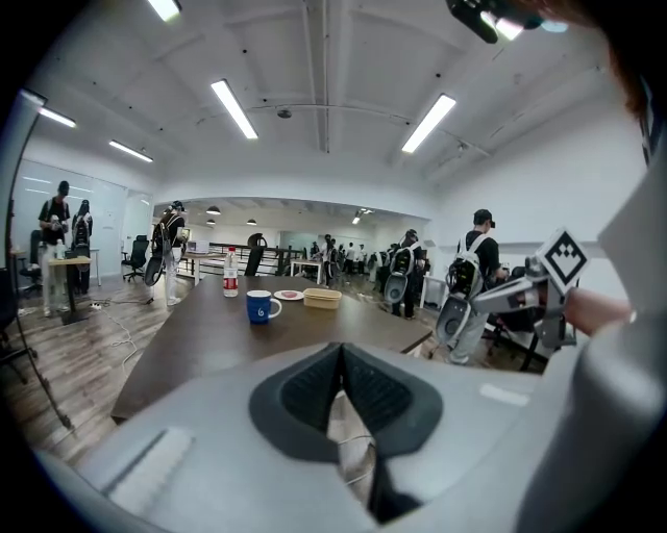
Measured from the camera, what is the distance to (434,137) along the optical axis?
226.2 centimetres

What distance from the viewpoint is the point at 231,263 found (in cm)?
65.2

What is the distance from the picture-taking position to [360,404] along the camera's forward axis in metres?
0.080

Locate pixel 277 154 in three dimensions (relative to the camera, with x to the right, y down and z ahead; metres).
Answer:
(-1.398, -2.688, 3.183)

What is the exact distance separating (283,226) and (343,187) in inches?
92.33

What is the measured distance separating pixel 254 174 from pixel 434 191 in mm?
4712

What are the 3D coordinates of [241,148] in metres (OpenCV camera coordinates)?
(-2.365, -2.951, 3.021)

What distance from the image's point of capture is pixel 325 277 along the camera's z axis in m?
4.486

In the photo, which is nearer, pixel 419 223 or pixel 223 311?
pixel 223 311

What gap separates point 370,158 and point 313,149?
4.719 feet

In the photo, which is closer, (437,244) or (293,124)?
(293,124)

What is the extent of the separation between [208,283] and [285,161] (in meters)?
3.591

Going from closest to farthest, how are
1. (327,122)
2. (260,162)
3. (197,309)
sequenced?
(197,309) < (327,122) < (260,162)

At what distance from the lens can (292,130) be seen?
2.734m

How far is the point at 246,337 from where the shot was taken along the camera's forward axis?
0.362 meters

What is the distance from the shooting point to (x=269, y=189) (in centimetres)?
329.5

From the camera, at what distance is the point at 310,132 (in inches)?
110.97

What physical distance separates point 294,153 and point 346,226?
8.978 ft

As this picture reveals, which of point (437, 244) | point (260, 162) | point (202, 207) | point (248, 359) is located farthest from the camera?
point (202, 207)

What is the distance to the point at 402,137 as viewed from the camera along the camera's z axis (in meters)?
2.535

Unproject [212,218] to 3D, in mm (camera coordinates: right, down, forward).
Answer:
(-4176, -1617, 4368)

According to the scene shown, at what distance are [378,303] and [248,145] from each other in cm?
503.3

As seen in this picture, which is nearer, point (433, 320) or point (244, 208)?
point (433, 320)
